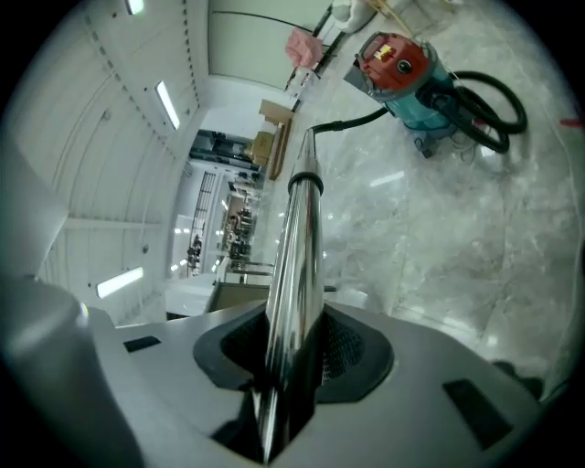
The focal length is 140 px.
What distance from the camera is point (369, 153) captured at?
778mm

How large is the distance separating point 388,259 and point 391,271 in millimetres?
65

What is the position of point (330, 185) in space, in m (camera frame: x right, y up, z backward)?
(0.337, 0.442, -1.200)

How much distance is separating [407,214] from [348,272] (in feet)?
1.58

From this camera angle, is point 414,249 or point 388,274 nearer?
point 414,249

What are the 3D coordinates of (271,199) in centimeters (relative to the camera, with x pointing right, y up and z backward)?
(-63.3, 95.8, -381.9)

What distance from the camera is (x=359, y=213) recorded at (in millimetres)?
830

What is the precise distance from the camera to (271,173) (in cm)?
362.0

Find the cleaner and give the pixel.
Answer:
(400, 65)

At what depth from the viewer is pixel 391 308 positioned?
0.51m

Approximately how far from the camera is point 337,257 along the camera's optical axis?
95.9 cm

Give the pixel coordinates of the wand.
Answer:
(297,246)

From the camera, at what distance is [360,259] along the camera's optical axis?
764 millimetres

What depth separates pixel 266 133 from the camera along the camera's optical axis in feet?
13.30

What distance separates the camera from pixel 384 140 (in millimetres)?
653

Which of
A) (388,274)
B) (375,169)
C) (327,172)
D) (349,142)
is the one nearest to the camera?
(388,274)

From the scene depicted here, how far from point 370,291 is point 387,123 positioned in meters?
0.99

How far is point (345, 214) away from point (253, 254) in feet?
10.56

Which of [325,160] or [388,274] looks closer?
[388,274]
